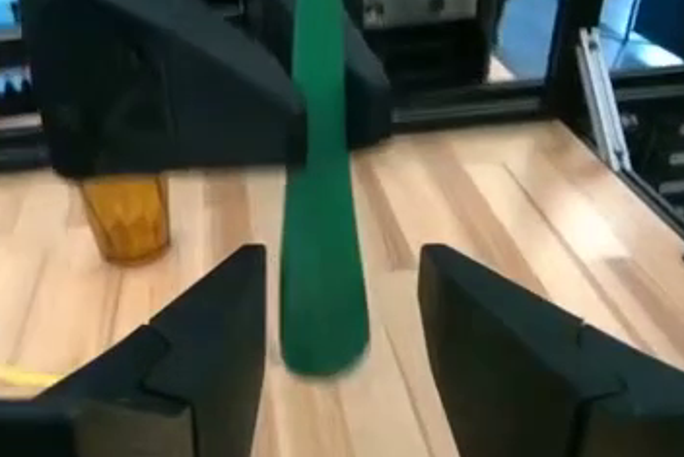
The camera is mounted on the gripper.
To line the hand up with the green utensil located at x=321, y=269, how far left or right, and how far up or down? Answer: left: 0.5 centimeters / up: 0.4 centimeters
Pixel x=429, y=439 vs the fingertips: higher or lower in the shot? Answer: lower
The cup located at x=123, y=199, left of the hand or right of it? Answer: left
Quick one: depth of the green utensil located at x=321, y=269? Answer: about 10.4 centimeters
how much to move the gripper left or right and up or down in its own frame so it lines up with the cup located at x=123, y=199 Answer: left: 14.3 centimeters / down: 13.8 centimeters
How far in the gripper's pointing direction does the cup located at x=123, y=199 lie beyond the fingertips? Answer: about 36.3 centimeters
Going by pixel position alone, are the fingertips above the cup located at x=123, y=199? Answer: no
